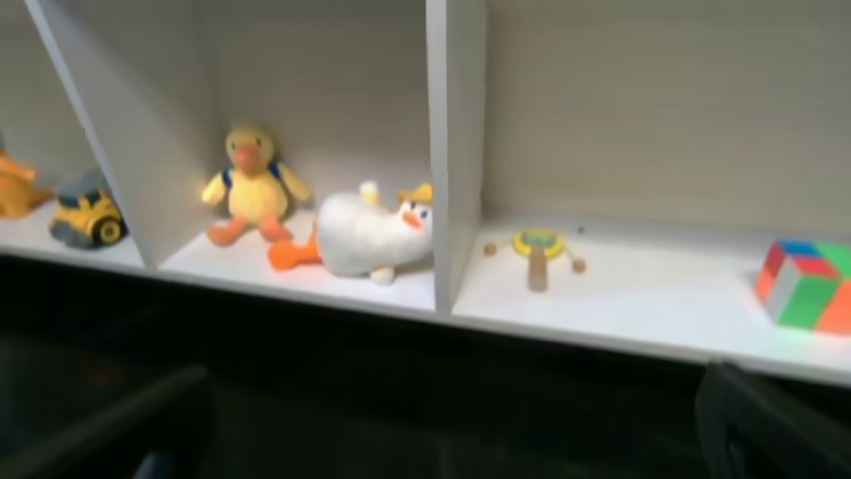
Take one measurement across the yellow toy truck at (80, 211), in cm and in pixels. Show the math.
True span ≈ 7.7 cm
Edges: (67, 183), (97, 247)
Span in the image = √((97 - 67)² + (247 - 183)²) = 71 px
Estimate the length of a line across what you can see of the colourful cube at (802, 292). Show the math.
True span ≈ 7.0 cm
Edges: (802, 241), (802, 329)
Span in the image = 329 - 241 = 88 px
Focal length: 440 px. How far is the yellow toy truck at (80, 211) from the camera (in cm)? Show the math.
Distance from the camera = focal length · true span / span in the image = 440 · 7.7 / 71 = 47.7 cm
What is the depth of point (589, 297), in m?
0.38
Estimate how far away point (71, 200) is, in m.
0.46
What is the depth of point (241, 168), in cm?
47.9
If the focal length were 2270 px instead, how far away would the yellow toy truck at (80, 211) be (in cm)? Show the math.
Distance from the camera = focal length · true span / span in the image = 2270 · 7.7 / 71 = 246.2 cm
